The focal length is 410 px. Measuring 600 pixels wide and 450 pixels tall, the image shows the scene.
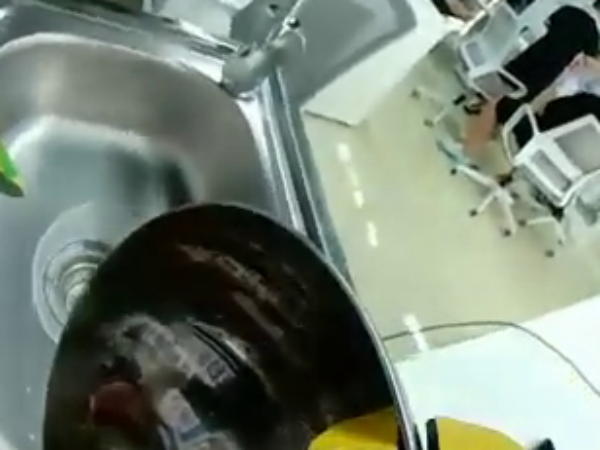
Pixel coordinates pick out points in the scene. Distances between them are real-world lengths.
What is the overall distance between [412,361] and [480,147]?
8.846ft

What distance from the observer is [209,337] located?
17.9cm

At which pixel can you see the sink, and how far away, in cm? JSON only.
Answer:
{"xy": [80, 182], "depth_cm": 44.3}

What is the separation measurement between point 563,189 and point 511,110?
24.76 inches

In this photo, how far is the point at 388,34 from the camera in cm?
70.0

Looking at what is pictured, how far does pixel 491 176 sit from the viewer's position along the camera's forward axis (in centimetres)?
267.7

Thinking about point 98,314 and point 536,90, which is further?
point 536,90

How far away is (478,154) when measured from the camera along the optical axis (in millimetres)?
2794

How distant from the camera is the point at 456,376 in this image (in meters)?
0.44

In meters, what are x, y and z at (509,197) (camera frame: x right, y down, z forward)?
(1.428, -0.188, 2.572)

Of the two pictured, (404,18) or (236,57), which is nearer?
(236,57)

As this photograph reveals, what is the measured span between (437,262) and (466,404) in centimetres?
158.9

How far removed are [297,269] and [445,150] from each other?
8.962 feet

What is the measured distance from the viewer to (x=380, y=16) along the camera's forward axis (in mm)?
732

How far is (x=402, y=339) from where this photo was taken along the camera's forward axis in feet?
4.97

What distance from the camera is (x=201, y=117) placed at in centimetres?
47.6

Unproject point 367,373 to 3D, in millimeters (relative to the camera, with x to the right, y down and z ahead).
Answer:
(20, 48, 127)
